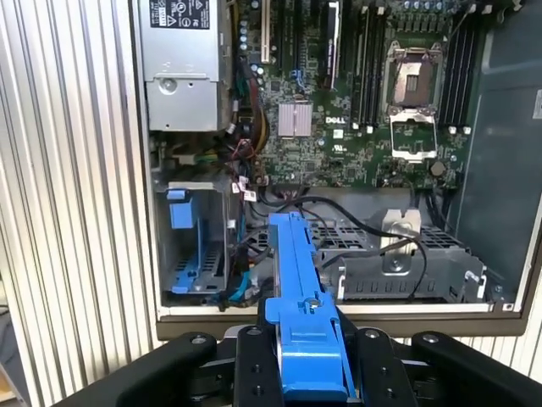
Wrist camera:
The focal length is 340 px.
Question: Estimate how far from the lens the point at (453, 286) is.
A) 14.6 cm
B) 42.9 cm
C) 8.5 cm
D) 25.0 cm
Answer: B

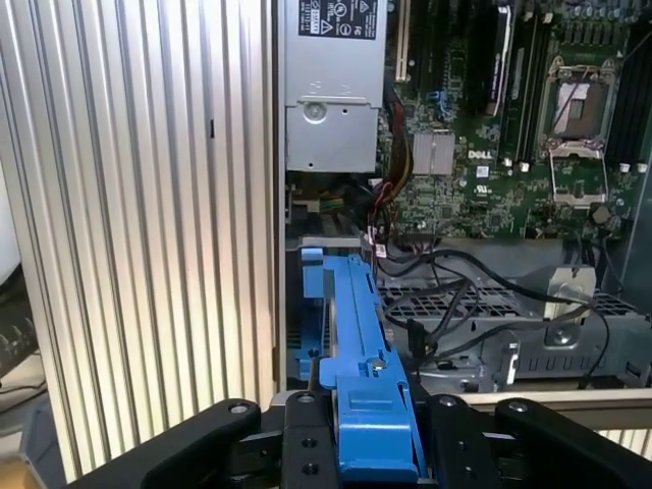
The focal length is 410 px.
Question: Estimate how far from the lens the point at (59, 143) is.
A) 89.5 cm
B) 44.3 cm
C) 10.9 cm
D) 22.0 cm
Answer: B

